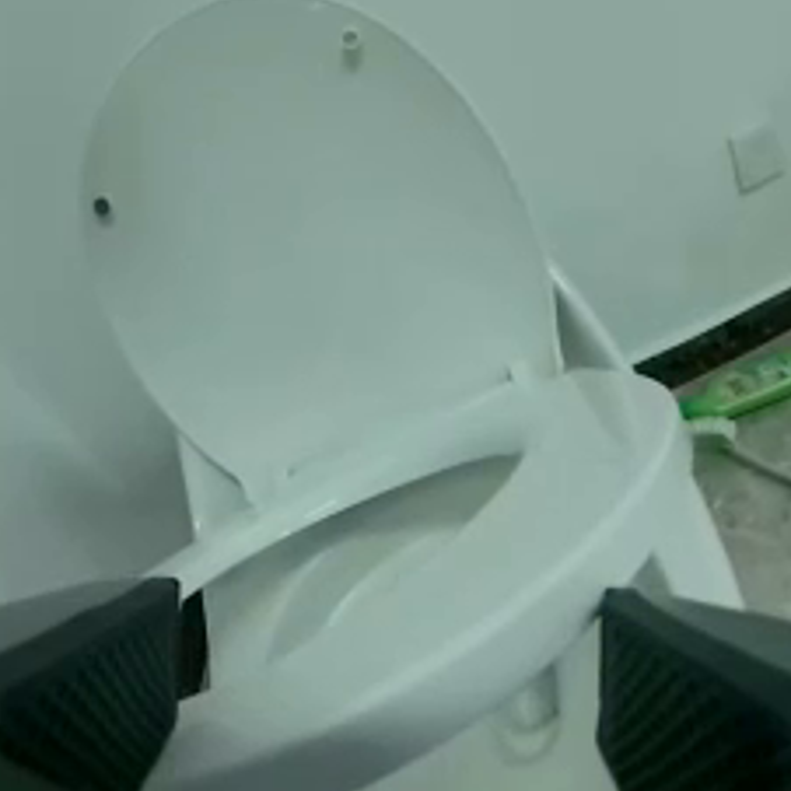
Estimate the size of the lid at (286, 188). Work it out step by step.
Physical size ≈ 37.9 cm
Opposite edges: (211, 5), (384, 426)
Size in pixels = √((384 − 211)² + (426 − 5)²) = 455 px
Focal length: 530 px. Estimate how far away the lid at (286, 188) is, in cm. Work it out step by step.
Depth = focal length × physical size ÷ size in pixels = 530 × 37.9 ÷ 455 = 44.1 cm
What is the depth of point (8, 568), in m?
0.682
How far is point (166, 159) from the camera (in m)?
0.402
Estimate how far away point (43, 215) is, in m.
0.711
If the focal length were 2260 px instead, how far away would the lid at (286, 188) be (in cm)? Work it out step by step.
Depth = focal length × physical size ÷ size in pixels = 2260 × 37.9 ÷ 455 = 188.3 cm
